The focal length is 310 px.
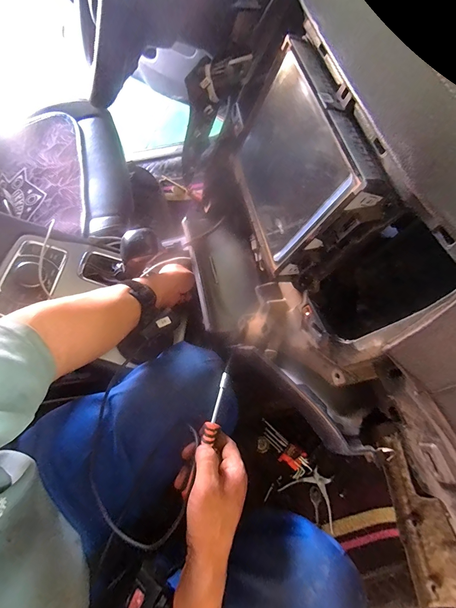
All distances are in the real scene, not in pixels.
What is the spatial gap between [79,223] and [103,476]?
18.68 inches

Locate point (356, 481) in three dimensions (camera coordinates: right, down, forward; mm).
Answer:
(321, 445, 769)

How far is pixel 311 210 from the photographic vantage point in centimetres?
28.4

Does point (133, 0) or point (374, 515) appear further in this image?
point (374, 515)

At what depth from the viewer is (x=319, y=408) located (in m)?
0.324

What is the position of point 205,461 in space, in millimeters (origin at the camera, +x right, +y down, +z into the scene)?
(-25, 174, 337)

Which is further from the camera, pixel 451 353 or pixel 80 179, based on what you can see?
pixel 80 179

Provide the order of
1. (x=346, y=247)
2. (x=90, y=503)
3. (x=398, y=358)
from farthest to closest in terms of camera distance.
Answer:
(x=90, y=503)
(x=346, y=247)
(x=398, y=358)

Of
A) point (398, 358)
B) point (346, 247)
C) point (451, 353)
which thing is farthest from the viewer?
point (346, 247)

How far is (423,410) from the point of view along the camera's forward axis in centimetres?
25.7

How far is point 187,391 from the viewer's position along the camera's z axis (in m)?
0.430

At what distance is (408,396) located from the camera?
0.270m

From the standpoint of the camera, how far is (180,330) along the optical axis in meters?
0.554

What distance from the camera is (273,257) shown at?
34.1cm

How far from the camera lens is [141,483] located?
0.422 meters

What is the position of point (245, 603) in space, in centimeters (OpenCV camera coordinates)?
(1.9, 32.2, 33.0)

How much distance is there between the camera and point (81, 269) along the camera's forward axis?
0.543 metres

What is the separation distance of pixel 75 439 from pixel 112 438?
59 millimetres

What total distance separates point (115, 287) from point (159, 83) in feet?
3.368

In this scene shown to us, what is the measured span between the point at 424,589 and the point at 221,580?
1.973 feet

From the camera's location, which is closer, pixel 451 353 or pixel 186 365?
pixel 451 353

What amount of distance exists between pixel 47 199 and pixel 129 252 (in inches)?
13.58

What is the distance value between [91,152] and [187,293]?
1.436 ft
